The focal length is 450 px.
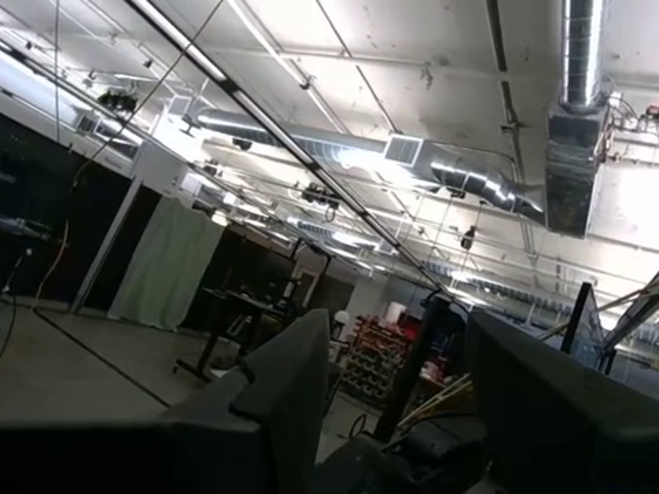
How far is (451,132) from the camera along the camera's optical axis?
3329mm

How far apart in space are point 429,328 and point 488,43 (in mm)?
1978

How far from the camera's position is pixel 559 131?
7.665 feet

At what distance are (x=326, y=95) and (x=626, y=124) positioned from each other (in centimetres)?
215.2

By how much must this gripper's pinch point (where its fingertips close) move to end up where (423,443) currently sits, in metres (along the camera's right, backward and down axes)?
(0.081, -0.347, 0.186)

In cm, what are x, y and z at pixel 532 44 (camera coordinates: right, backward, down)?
(107.6, -228.6, -107.6)

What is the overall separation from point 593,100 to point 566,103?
0.131m

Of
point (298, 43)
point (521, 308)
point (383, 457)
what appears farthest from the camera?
point (521, 308)

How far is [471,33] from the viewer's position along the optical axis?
2.390 metres

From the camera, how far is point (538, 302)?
183.24 inches

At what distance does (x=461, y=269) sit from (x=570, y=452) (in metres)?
5.102

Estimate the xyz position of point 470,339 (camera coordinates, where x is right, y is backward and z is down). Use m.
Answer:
(0.031, -0.097, 0.021)

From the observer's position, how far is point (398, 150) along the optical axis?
3.359 m

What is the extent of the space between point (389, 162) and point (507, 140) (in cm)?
87.0

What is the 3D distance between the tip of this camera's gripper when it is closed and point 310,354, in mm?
35

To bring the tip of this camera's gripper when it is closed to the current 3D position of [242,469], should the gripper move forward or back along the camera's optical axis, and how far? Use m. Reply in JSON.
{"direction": "back", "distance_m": 0.060}

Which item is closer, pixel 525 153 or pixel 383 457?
pixel 383 457

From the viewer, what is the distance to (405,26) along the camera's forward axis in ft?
8.393

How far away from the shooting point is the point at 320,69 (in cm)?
330.5

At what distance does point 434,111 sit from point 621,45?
1.294 metres

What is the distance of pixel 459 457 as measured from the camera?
1.446 feet

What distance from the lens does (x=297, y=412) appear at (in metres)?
0.069

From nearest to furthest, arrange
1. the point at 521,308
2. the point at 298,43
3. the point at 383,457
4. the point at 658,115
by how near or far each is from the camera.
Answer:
the point at 383,457 → the point at 658,115 → the point at 298,43 → the point at 521,308

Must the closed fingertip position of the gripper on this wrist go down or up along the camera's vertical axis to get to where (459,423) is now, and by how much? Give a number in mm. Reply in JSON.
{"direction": "down", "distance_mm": 180}

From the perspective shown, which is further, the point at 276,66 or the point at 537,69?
the point at 276,66

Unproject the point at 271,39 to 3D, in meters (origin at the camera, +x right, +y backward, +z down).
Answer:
(-0.411, -3.203, -1.482)

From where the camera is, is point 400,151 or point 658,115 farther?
point 400,151
